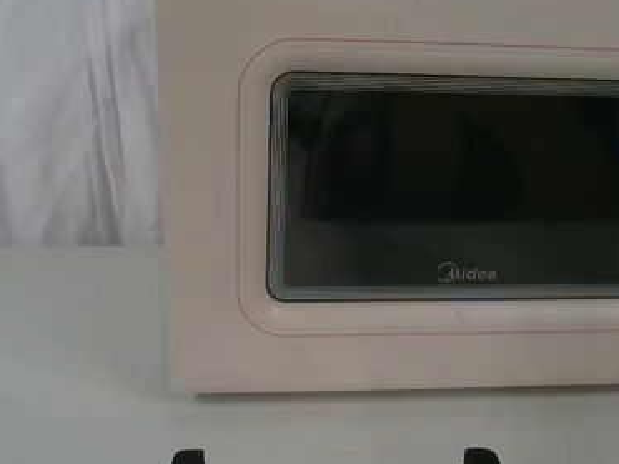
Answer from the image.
> Figure out the depth difference between pixel (120,197) and the closer pixel (325,271)
Depth difference is 12.0 inches.
> Looking at this photo, what's the depth of pixel (393,340)?
It's about 14.7 inches away.
> Depth of pixel (138,222) from the viewer?
Around 26.4 inches.
> How far away does pixel (340,388) sit from the point where this was shot?
Approximately 15.0 inches.
> So how far away from us is pixel (253,225) in this picture?
Its depth is about 13.3 inches.
